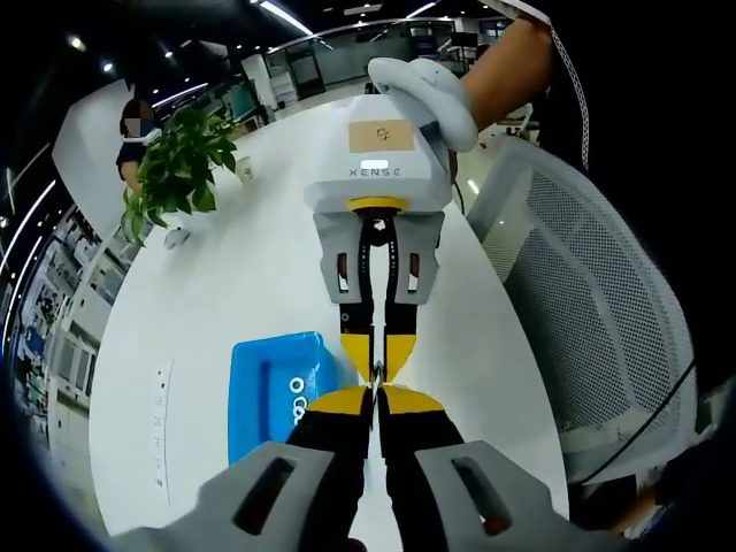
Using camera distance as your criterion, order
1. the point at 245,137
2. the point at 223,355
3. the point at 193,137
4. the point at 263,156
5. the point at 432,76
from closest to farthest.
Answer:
the point at 432,76 → the point at 223,355 → the point at 193,137 → the point at 263,156 → the point at 245,137

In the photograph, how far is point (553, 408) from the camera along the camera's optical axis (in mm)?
228

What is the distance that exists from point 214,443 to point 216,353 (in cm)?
14.5

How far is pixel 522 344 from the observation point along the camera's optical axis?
237 mm

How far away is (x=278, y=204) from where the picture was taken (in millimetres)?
531

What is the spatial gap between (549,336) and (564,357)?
3.9 centimetres

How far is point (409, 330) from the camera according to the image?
16.0 centimetres

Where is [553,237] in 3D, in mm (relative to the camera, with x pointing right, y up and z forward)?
(235, 51, 247)

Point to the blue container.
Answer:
(259,368)

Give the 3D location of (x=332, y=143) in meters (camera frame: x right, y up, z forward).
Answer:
(-0.015, 0.051, 0.082)

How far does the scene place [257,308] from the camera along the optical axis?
13.80 inches

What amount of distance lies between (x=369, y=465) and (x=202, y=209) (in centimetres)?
59.6

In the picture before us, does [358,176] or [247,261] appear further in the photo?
[247,261]

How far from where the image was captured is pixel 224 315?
35.6 cm

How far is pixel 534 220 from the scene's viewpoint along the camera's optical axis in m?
0.278

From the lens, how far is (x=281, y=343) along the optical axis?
24.9 centimetres

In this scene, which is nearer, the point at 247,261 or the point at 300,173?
the point at 247,261

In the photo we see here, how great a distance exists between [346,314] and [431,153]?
0.375 feet
